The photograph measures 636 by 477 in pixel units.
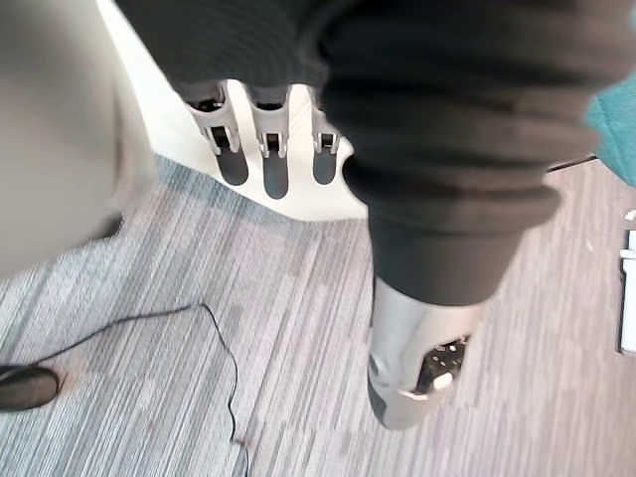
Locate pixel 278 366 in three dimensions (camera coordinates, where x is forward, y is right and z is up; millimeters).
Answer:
(699, -110, -279)

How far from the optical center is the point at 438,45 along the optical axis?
4.5cm

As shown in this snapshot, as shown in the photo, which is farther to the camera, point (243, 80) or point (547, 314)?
point (547, 314)

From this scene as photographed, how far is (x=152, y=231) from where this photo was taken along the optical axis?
559 millimetres

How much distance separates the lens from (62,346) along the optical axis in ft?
1.62

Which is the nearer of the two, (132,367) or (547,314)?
(132,367)

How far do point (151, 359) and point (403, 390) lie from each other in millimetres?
613

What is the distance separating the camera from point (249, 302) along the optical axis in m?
0.66

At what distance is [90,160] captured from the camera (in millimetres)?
134

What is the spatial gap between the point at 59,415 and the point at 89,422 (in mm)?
48

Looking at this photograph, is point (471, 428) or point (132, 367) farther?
point (471, 428)

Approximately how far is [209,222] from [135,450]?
0.45 metres

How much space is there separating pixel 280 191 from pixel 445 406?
118.3 cm

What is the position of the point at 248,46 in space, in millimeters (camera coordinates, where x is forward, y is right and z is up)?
(60, -15, 40)

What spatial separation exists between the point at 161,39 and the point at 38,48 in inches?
2.66

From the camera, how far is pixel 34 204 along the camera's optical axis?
120mm

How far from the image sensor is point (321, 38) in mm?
54

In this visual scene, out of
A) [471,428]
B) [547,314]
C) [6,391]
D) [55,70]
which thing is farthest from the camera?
[547,314]

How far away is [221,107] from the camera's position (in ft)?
0.40

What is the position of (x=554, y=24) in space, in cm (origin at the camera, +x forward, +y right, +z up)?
(3.9, 3.0, 3.0)

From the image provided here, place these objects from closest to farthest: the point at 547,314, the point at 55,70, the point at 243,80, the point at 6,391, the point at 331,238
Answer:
1. the point at 243,80
2. the point at 55,70
3. the point at 6,391
4. the point at 331,238
5. the point at 547,314

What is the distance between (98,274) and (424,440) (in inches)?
42.44

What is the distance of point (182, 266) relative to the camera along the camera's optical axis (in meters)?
0.58
